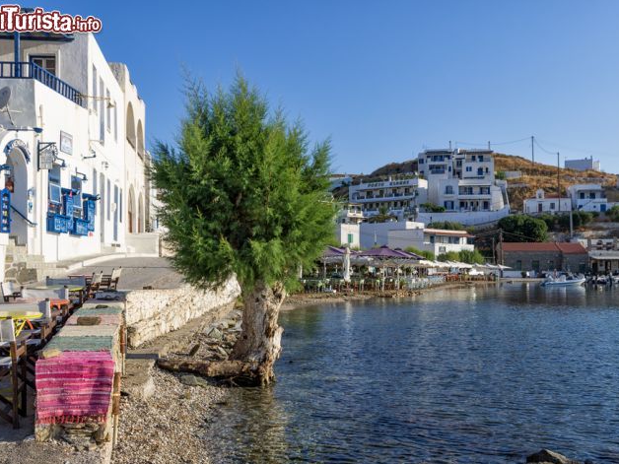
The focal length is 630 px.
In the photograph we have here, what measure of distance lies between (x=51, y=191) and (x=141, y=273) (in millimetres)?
4443

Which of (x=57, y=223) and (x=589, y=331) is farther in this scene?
(x=589, y=331)

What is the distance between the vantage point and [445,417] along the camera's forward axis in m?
12.4

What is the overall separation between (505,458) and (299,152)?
7.50 metres

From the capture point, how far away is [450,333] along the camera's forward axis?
26881mm

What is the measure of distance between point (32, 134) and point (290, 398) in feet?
45.9

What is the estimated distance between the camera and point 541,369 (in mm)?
18164

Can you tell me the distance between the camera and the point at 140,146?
151ft

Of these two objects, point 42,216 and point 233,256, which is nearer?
point 233,256

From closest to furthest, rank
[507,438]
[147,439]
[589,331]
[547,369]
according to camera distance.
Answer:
1. [147,439]
2. [507,438]
3. [547,369]
4. [589,331]

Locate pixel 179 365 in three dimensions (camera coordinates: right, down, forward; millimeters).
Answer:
(-2842, 2938, 13884)

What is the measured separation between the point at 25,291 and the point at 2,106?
36.6 feet

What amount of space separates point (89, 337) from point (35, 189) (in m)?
15.5

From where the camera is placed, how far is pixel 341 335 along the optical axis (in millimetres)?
25218

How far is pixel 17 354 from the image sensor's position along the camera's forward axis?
22.5 feet

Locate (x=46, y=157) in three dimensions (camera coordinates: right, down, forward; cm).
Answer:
(-897, -256, 2163)

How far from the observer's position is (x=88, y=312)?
420 inches

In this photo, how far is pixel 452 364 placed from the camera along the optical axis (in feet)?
62.1

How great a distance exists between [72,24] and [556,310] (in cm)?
3278

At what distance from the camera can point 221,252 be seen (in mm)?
12848

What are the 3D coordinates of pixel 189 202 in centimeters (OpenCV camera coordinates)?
(-254, -63, 1341)

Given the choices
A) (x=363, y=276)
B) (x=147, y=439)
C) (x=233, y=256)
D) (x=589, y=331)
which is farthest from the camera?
(x=363, y=276)
